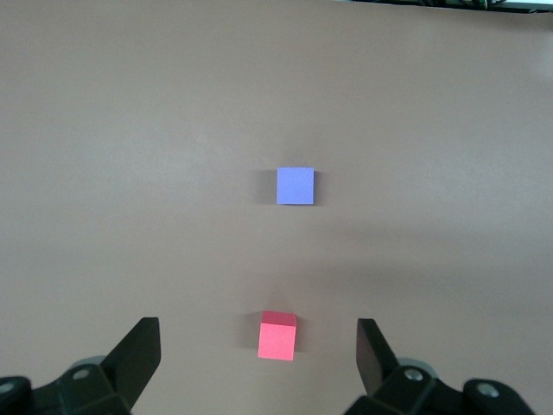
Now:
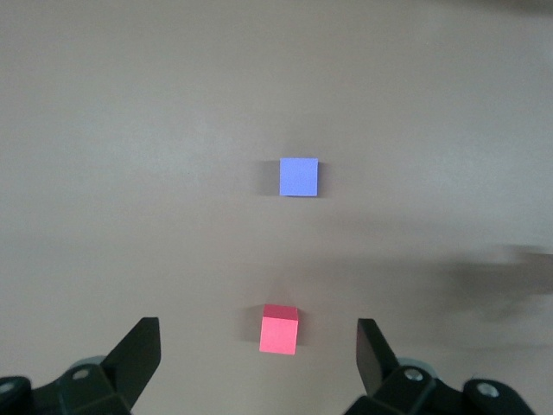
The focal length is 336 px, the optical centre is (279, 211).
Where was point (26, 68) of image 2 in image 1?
[32, 83]
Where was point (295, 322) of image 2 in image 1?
[294, 328]
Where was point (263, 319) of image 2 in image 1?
[262, 325]
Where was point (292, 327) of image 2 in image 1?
[290, 333]
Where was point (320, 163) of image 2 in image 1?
[317, 173]
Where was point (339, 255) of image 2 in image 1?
[335, 262]
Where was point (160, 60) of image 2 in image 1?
[161, 74]
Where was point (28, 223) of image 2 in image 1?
[31, 232]
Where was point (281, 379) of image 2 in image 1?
[279, 385]
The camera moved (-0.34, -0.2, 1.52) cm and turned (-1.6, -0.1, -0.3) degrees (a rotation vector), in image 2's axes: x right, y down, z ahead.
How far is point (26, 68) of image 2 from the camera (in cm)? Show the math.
Same point in image 1: (32, 83)
Lens distortion: small
Without the rotation = (32, 83) rotated by (1.6, 0.1, 0.3) degrees = (31, 71)
Parallax in x = 31 - 26 = 5 px, too small to triangulate
Depth by eye: about 58.2 cm
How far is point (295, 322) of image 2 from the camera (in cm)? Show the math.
Same point in image 1: (294, 328)
Lens distortion: small
Without the rotation = (294, 328) rotated by (1.6, 0.1, 0.3) degrees = (294, 318)
Parallax in y = 318 - 322 = -4 px, too small to triangulate
Depth by eye: about 56.2 cm
